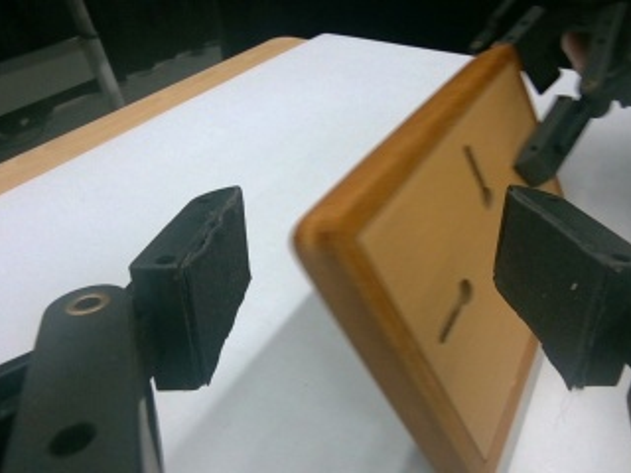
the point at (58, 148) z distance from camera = 428 millimetres.
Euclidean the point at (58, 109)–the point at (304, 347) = 1822 millimetres.
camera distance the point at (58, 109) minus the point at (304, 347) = 1455 millimetres.
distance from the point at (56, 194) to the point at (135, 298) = 318 millimetres.
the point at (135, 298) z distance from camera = 76 millimetres.
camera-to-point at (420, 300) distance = 137 millimetres.
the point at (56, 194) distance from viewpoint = 343 millimetres.
